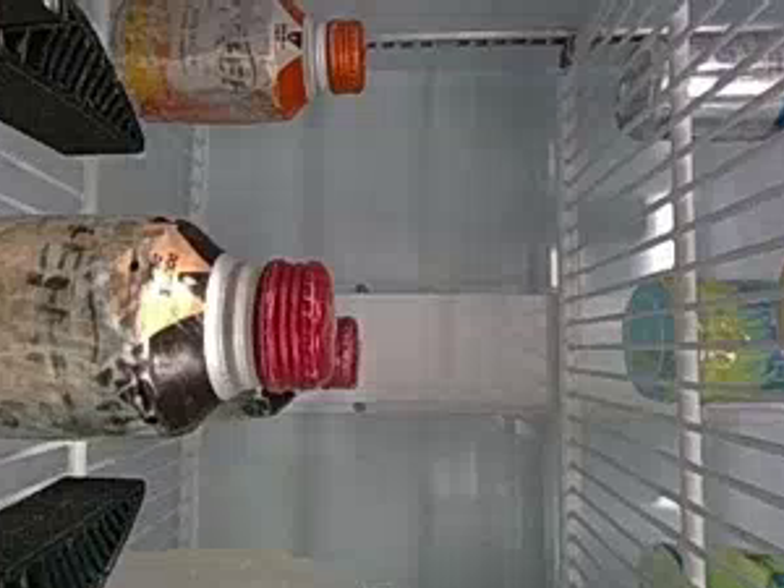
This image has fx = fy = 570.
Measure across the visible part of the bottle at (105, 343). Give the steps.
True size: about 5.9 cm
Edges: (105, 218), (105, 435)
Size in pixels = 435 - 218 = 217 px
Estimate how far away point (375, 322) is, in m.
0.436
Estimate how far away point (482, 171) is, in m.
0.448
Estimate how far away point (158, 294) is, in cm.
14.3
